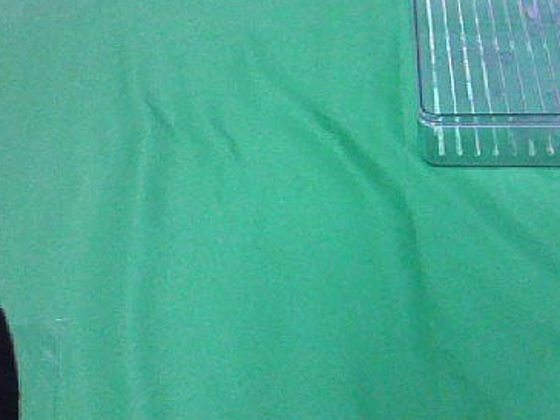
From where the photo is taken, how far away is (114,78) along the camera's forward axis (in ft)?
1.702

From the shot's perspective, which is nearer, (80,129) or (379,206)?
(379,206)

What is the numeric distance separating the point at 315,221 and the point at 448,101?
12.7cm

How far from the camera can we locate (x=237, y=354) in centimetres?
39.4

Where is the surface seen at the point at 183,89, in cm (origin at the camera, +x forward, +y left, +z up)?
(50.8, 6.5, 8.1)

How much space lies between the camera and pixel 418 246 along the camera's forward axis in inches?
16.63

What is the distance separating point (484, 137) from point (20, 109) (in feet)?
0.982

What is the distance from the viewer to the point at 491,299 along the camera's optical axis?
400 mm

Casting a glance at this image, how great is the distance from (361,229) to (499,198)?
84 millimetres

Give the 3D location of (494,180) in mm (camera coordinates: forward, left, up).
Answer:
(445, -128, 18)

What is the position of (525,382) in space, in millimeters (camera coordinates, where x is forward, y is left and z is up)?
(373, -120, -84)

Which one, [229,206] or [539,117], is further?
[229,206]

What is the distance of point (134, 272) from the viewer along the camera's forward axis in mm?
427

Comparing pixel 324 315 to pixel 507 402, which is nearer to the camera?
pixel 507 402

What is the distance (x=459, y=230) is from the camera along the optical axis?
426 millimetres

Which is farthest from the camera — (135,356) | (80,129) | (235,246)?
(80,129)

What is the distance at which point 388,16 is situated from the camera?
0.538 meters

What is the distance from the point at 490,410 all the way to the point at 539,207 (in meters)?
0.126

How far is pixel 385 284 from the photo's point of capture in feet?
1.345

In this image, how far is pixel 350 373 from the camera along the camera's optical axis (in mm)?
383

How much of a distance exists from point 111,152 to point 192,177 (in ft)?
0.188

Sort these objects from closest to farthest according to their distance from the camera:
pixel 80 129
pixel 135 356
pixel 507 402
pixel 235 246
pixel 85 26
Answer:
1. pixel 507 402
2. pixel 135 356
3. pixel 235 246
4. pixel 80 129
5. pixel 85 26

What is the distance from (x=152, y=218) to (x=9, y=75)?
0.167 meters
